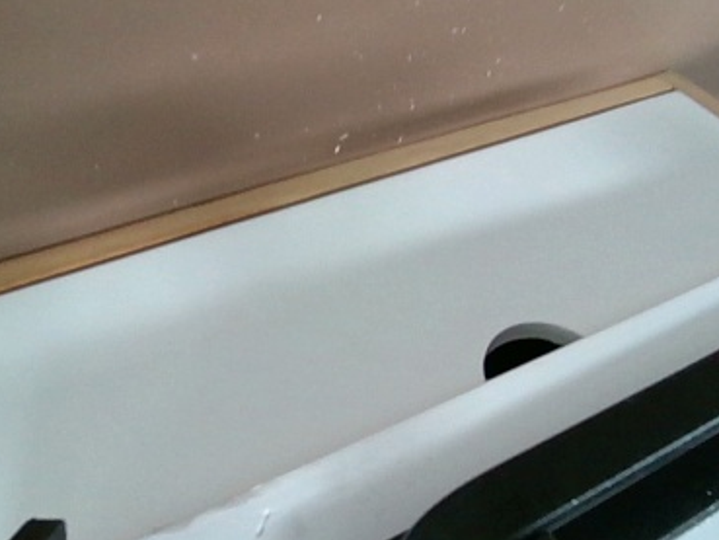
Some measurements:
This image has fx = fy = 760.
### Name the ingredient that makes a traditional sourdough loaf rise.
A sourdough starter

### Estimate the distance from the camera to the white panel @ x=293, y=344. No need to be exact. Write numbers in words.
nine inches

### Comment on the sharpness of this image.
Somewhat soft and slightly blurry

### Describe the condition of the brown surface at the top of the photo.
It is marked with scattered small white specks.

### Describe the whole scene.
A large white panel with a wood-coloured edge strip lies at an angle against a brown, speckled surface. A dark round hole in the panel is partly hidden by a raised white edge in front of it. Black parts show at the lower right and in the bottom left corner.

